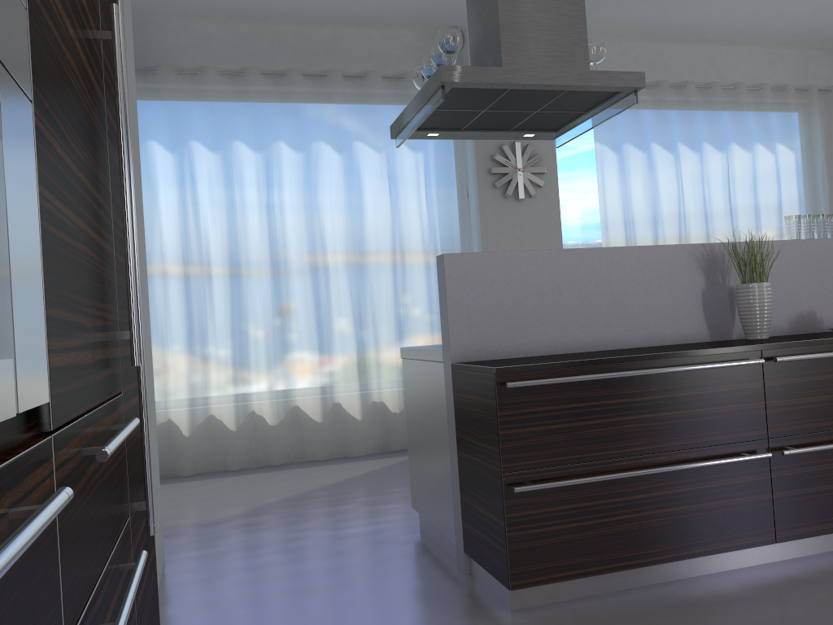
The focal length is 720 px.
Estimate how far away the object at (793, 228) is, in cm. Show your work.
Edges: (793, 215), (793, 239)
True span ≈ 11.8 cm
Span in pixels = 239 - 215 = 24 px
Depth = focal length * true span / span in pixels = 720 * 11.8 / 24 = 354.0 cm
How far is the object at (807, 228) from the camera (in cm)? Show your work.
Edges: (807, 214), (807, 238)
True span ≈ 11.8 cm
Span in pixels = 238 - 214 = 24 px
Depth = focal length * true span / span in pixels = 720 * 11.8 / 24 = 354.0 cm
